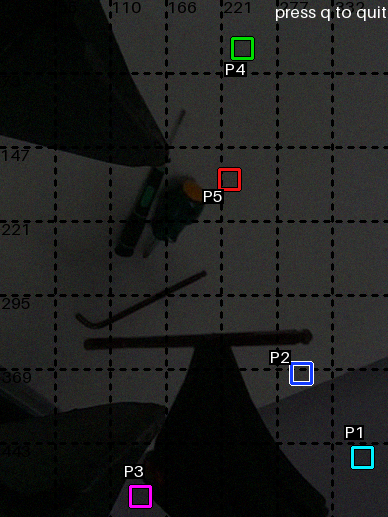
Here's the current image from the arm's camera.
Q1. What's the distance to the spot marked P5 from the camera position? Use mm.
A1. The camera sees the spot marked P5 at a depth of 452 mm.

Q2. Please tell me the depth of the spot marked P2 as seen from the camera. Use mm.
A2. The camera's distance to the spot marked P2 comes out to 747 mm.

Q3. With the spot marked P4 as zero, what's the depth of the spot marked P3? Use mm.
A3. The distance from the camera to the spot marked P3 exceeds that to the spot marked P4 by 456 mm.

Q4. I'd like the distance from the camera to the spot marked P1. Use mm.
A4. The camera's distance to the spot marked P1 comes out to 739 mm.

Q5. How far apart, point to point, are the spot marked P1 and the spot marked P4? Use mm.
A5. As the crow flies, the spot marked P1 to the spot marked P4 is 636 mm.

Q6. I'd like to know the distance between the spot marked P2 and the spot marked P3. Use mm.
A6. Measured in 3D, the distance from the spot marked P2 to the spot marked P3 is 361 mm.

